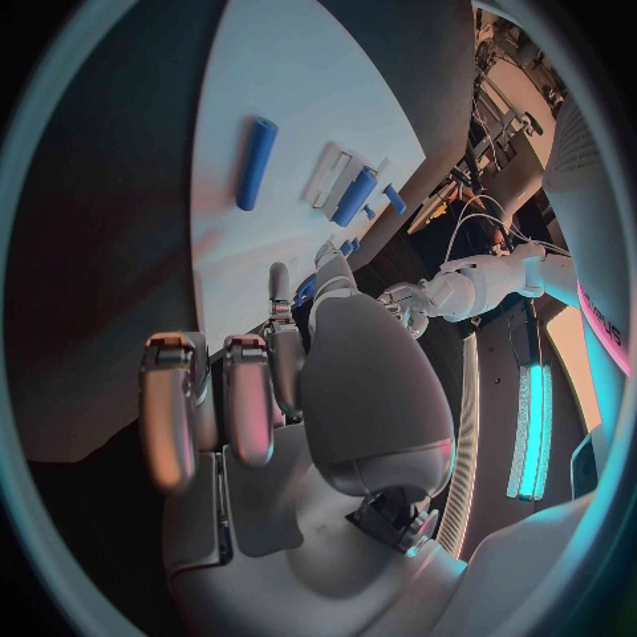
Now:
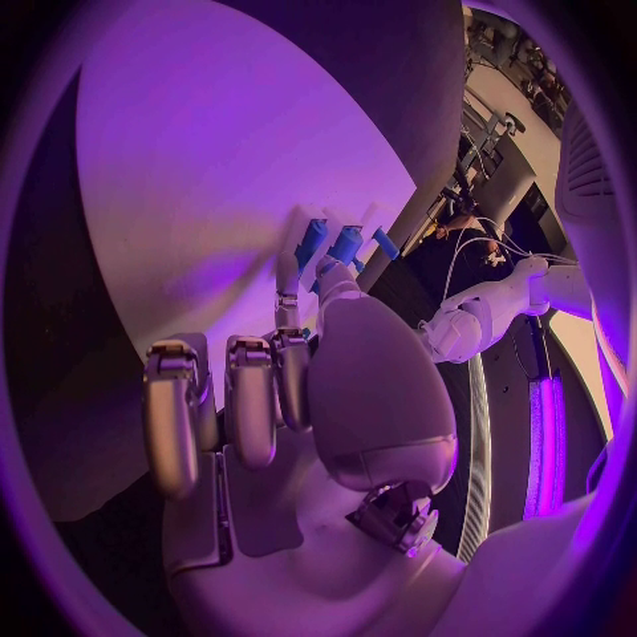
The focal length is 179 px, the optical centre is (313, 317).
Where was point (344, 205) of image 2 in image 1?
[364, 152]
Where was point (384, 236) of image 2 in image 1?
[394, 193]
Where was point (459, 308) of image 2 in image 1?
[457, 271]
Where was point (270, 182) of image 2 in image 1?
[320, 118]
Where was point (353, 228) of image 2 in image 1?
[370, 171]
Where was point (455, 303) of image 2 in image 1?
[454, 266]
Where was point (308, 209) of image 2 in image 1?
[338, 144]
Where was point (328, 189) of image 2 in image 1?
[355, 135]
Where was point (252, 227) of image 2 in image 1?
[302, 148]
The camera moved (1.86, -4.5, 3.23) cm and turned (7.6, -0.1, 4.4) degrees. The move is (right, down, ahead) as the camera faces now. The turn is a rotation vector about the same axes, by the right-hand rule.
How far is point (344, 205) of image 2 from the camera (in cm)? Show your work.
Match in image 1: (364, 152)
Lens distortion: too large to triangulate
Estimated depth ≈ 14.1 cm
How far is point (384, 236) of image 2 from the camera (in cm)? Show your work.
Match in image 1: (394, 193)
Lens distortion: too large to triangulate
Estimated depth ≈ 22.7 cm
